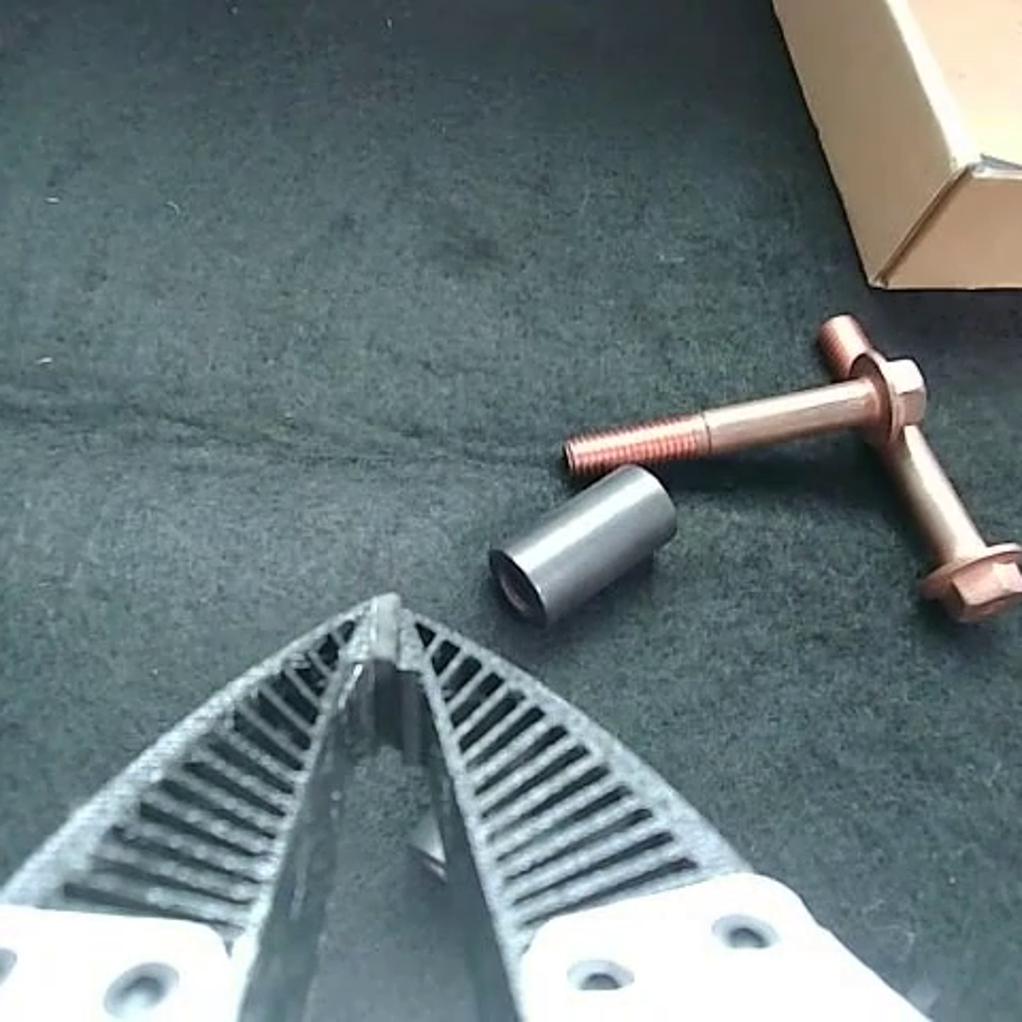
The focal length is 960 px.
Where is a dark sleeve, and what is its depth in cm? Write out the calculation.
Position in the image: (586, 550)
Endpoints: (505, 599), (667, 492)
Span in the image = √((667 − 505)² + (599 − 492)²) = 194 px
True span ≈ 3.7 cm
Distance from the camera = focal length × true span ÷ span in the image = 960 × 3.7 ÷ 194 = 18.3 cm
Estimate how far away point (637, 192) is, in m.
0.233
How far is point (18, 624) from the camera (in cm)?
17.1
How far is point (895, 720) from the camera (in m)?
0.186
